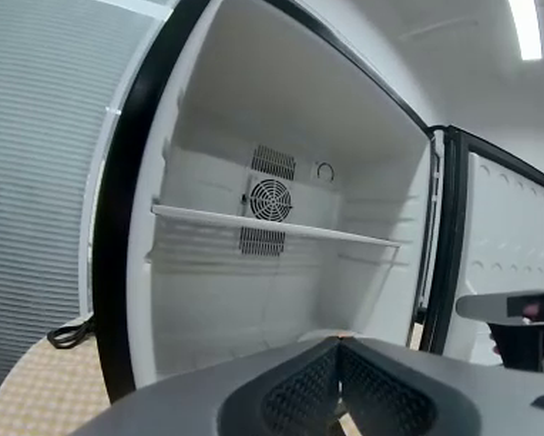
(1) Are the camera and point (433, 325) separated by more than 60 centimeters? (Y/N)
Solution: N
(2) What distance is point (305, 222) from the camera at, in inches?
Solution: 17.2 inches
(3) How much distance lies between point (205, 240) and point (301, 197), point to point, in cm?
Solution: 19.9 centimeters
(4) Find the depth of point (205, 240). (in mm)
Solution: 353 millimeters
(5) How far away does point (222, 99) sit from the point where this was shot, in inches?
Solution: 11.8 inches
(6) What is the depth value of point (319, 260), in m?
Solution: 0.459 meters
